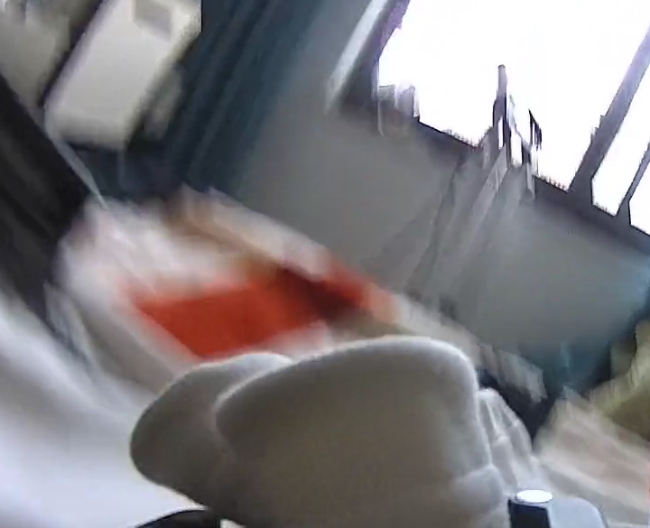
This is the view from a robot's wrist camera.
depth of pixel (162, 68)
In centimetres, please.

Close to 149.8 centimetres.

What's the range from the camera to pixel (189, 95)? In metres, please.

It's 1.931 metres away.

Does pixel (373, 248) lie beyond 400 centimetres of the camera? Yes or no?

no

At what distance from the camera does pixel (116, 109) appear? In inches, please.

I'd say 57.3 inches.

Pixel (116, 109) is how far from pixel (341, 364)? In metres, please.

I'd say 1.503 metres.

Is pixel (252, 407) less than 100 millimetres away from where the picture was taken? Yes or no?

yes

